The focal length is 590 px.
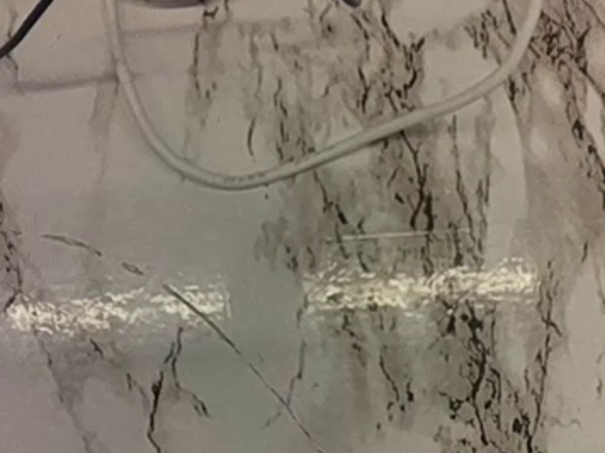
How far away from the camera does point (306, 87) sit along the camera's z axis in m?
0.128

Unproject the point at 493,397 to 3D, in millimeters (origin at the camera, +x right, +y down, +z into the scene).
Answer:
(43, 38, 123)

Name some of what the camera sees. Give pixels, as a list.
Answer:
- pale cord (315, 165)

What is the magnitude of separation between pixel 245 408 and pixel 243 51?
3.07 inches

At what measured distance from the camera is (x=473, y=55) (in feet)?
0.431

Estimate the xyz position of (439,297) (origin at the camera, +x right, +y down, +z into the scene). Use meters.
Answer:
(0.030, 0.015, 0.124)

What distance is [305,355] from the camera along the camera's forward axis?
0.121 m

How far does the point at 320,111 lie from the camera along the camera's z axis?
12.7cm

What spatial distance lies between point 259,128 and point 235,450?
0.070m

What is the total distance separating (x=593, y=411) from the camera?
0.124m

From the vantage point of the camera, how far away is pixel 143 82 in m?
0.126

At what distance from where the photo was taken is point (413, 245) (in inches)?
4.93

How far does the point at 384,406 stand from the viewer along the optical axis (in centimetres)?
12.1

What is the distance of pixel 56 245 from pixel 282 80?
0.061 meters

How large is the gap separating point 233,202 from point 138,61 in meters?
0.040
